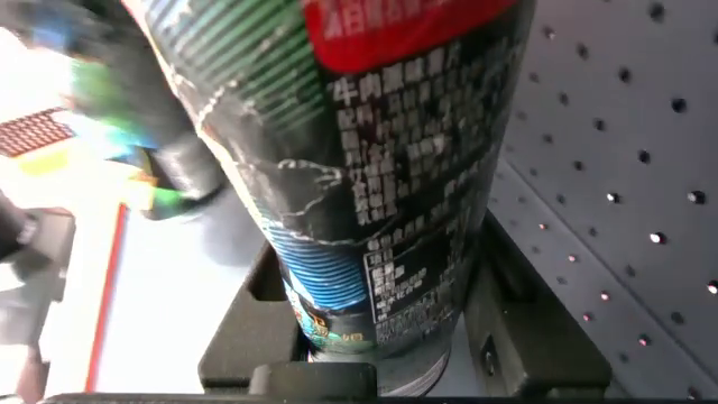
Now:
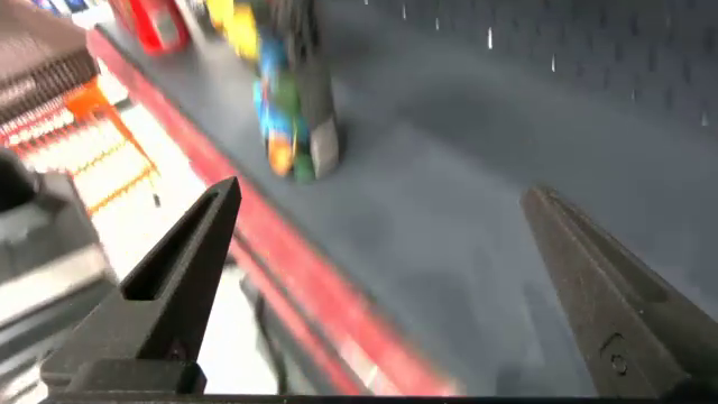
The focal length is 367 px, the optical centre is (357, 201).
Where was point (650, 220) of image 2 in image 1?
out of view
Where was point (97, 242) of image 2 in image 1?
[36, 334]
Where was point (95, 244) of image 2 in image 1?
[33, 337]
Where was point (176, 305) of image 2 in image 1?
on the gripper
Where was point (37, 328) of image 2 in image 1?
out of view
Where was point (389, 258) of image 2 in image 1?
out of view
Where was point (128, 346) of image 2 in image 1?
on the gripper
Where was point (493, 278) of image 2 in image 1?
out of view
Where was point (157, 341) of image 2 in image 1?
on the gripper
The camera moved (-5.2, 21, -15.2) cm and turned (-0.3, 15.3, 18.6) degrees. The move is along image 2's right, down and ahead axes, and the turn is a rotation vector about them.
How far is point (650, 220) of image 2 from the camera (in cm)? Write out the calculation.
Same point in image 1: out of view, so can't triangulate
Estimated depth ≈ 25.1 cm
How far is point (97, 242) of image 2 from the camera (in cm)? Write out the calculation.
Same point in image 1: (36, 334)
Lens distortion: small
Without the rotation = (36, 334) rotated by (0.3, -15.3, -18.6) degrees = (-101, 520)
Parallax in y = 520 - 242 = 278 px
Pixels from centre = 520 - 201 = 319 px
Depth = (focal length × move down - pixels from centre × move ahead) / parallax = (367 × 21 - 319 × (-15.2)) / 278 = (7707 - (-4848.8)) / 278 = 12555.8 / 278 = 45.2 cm
